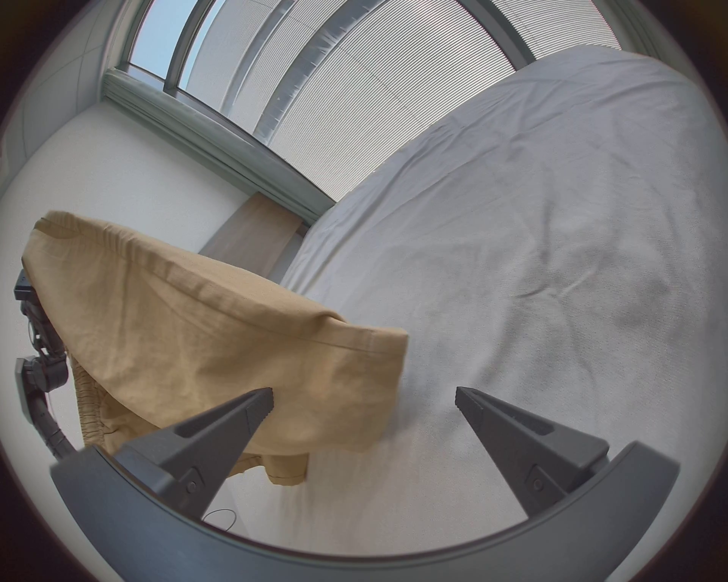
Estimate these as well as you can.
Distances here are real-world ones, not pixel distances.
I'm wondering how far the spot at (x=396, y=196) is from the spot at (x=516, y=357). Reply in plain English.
About 0.459 meters, straight-line.

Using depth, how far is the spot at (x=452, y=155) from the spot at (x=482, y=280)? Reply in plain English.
approx 0.362 meters

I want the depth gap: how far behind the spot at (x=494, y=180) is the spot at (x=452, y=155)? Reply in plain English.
Close to 0.137 meters.

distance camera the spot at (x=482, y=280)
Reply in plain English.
About 0.182 meters.

